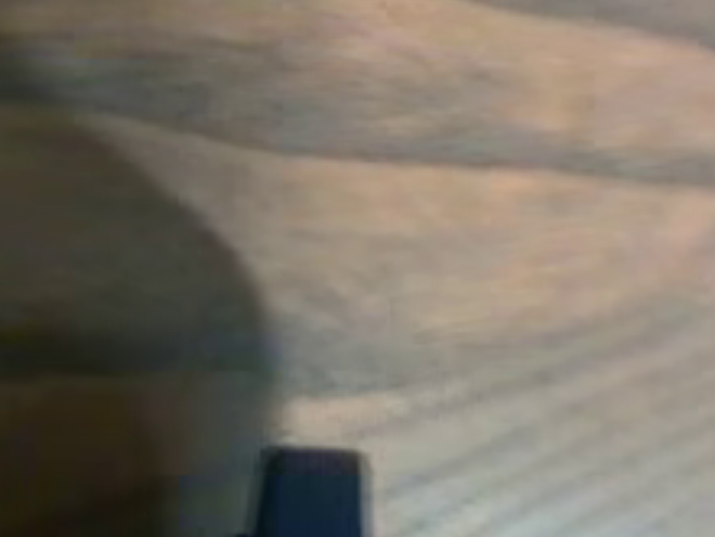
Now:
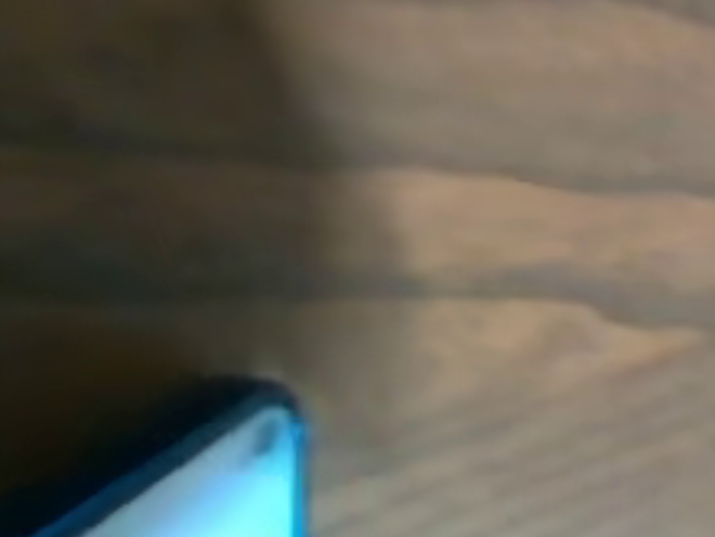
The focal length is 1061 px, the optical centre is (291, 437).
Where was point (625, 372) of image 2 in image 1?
out of view
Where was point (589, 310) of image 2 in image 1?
out of view
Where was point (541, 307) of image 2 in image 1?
out of view
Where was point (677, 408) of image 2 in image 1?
out of view
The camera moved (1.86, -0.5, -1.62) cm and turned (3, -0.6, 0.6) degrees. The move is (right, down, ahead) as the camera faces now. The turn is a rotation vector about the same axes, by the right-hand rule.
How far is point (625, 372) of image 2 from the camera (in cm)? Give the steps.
Same point in image 1: out of view, so can't triangulate
Depth by eye ~ 16.4 cm
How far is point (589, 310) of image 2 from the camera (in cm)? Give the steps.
Same point in image 1: out of view, so can't triangulate
Depth by eye ~ 15.3 cm
